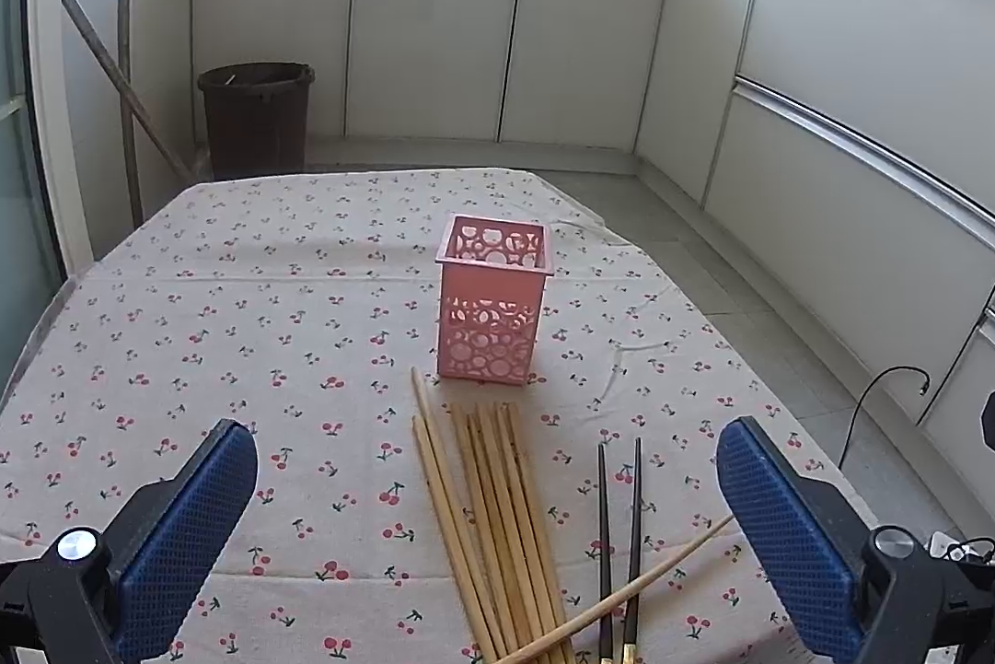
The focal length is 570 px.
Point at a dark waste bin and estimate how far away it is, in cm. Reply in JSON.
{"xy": [257, 119], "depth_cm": 104.4}
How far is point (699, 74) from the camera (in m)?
1.228
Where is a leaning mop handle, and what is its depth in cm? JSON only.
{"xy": [124, 35], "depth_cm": 62.9}
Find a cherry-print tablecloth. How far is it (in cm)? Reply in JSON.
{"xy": [271, 312], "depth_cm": 45.8}
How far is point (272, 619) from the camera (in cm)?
23.4
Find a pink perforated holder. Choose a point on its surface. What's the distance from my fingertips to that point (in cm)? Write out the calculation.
Where the fingertips would meet: at (488, 417), depth ≈ 13.1 cm
Pink perforated holder: at (493, 298), depth ≈ 37.9 cm
Ahead = object depth − fingertip depth = 37.9 − 13.1 = 24.8 cm
Right of the fingertips ≈ 0.3 cm
Down from the fingertips ≈ -1.5 cm
Distance = √(ahead² + right² + down²) = √(24.8² + 0.3² + (-1.5)²) = 24.8 cm
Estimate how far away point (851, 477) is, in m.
0.677
